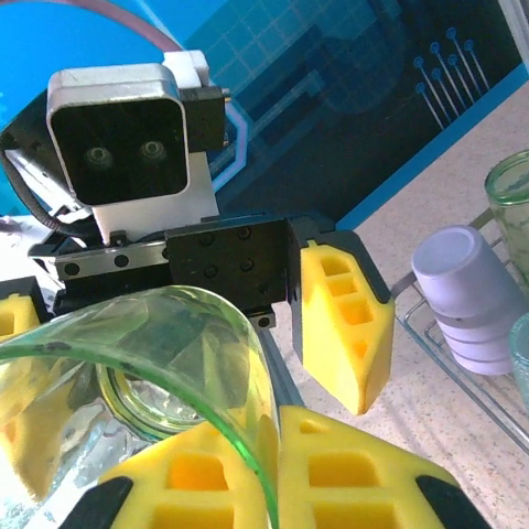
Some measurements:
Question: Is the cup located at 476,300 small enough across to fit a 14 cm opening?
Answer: Yep.

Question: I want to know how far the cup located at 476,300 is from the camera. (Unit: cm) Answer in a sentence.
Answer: The cup located at 476,300 has a depth from the camera of 34.5 cm.

